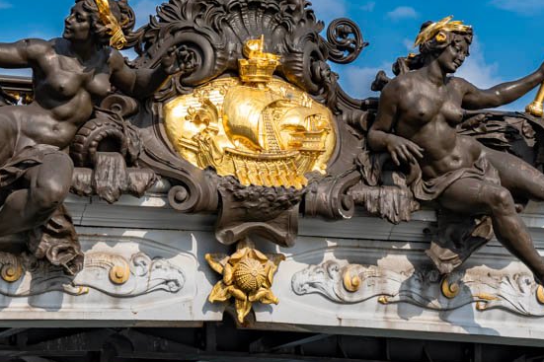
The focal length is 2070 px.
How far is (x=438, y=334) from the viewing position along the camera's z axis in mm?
26789

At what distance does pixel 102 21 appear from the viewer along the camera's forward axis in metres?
23.9

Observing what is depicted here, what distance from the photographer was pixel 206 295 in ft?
83.8

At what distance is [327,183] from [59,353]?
447 centimetres

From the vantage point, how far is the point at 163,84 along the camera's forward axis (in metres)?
25.1

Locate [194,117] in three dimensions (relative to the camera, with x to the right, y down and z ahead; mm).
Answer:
(-941, -772, 25316)

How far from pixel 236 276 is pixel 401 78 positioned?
10.5 ft

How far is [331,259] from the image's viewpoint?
85.7ft

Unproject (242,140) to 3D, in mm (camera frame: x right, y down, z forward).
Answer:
(-362, -494, 25309)

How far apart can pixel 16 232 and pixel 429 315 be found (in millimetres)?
5731

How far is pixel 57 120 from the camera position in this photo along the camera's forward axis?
24.2 metres

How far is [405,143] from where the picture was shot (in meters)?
25.7

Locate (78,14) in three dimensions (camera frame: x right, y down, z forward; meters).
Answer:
(-2.23, -1.92, 23.81)

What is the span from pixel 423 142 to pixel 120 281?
414cm

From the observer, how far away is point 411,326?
26.6 meters

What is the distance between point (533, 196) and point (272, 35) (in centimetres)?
391

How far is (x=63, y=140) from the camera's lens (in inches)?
954

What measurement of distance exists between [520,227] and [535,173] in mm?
1225
